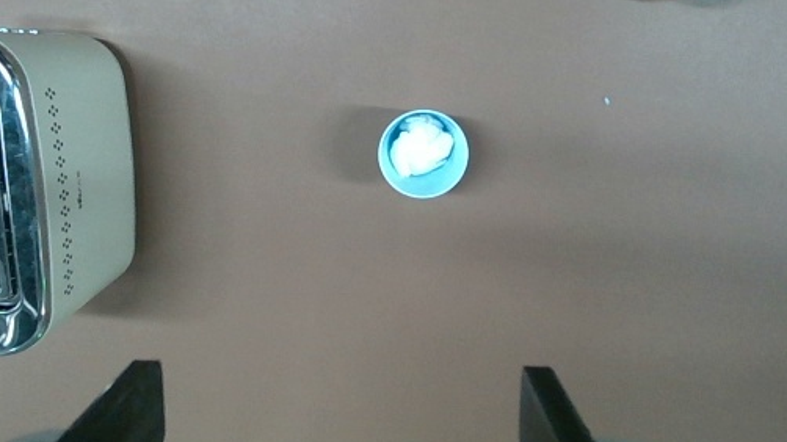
Prompt: If the photo were flipped upside down, which of the toaster or the sky-blue cup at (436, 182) would end up nearer the bottom edge?
Response: the toaster

Prompt: If the items were listed from top to bottom as they appear in the image, would the sky-blue cup come after the toaster?
Response: yes

Prompt: Which direction, right or left, in the image should the sky-blue cup be carried to place it onto the toaster?
Response: left

